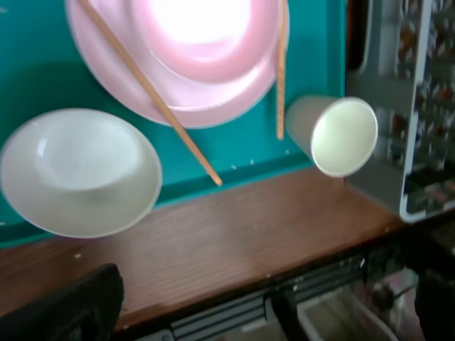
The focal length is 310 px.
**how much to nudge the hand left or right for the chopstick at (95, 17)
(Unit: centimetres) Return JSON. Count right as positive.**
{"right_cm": -13.6}

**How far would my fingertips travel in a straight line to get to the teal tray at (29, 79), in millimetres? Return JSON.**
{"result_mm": 281}

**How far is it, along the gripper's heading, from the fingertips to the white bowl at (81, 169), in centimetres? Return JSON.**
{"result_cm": 18.3}

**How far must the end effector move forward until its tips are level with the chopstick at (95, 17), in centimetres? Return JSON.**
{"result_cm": 19.5}

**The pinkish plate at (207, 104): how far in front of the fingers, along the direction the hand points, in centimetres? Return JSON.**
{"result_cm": 24.1}

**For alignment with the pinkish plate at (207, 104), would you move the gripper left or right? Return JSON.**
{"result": "left"}

